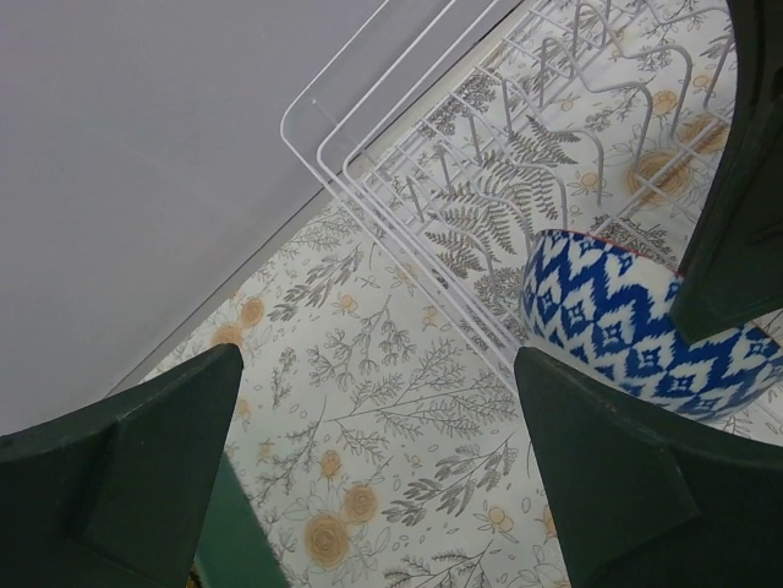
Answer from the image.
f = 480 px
### Sweeping sideways from the photo's centre, which direction gets you to the blue-patterned bowl near 596,299 before you hit the edge, left or right?
Right.

### Would shoving the blue-patterned bowl near 596,299 rightward bring it closer to the middle of the picture?
No.

